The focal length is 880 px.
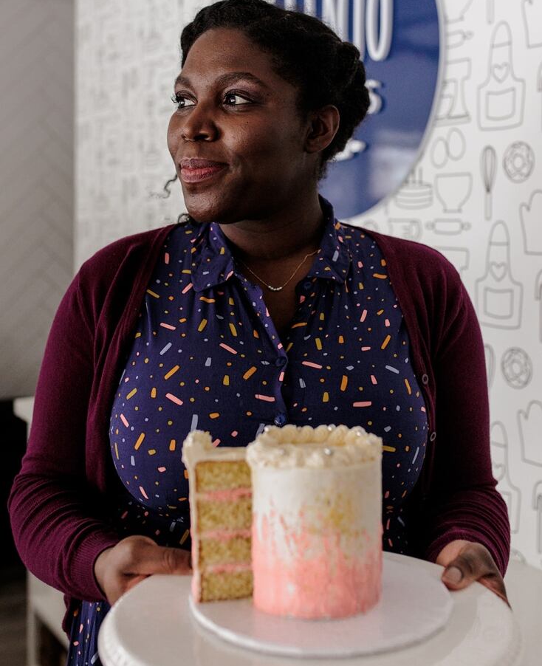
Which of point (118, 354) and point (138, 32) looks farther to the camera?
point (138, 32)

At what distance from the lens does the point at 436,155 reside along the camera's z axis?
5.49ft

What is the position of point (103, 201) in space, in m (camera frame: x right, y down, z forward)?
(-0.58, -0.45, 3.03)

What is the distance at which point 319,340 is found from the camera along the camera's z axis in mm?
1075

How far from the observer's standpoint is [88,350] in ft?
3.62

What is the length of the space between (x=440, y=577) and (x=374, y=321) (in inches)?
14.6

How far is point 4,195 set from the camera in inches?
161

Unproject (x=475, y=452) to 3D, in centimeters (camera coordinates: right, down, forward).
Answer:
(27, 16, 117)

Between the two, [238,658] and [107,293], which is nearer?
[238,658]

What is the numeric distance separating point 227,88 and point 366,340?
1.14 feet

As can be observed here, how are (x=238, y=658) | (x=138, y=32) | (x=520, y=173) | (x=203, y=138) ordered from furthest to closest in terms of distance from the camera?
(x=138, y=32) > (x=520, y=173) > (x=203, y=138) > (x=238, y=658)

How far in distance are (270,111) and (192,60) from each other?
0.38 feet

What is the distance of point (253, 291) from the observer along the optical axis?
1105 mm

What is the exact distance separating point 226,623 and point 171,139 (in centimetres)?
58

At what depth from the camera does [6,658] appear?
285 centimetres

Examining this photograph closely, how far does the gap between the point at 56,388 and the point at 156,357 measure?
14cm

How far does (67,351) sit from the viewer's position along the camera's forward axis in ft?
3.60

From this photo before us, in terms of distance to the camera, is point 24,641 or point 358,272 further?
point 24,641

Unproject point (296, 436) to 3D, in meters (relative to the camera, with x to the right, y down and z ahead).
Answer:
(0.02, 0.10, 0.82)

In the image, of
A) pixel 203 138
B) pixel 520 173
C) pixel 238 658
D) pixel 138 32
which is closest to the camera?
pixel 238 658

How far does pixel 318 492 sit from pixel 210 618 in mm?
140

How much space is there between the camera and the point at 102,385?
3.54ft

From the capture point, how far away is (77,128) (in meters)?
3.21
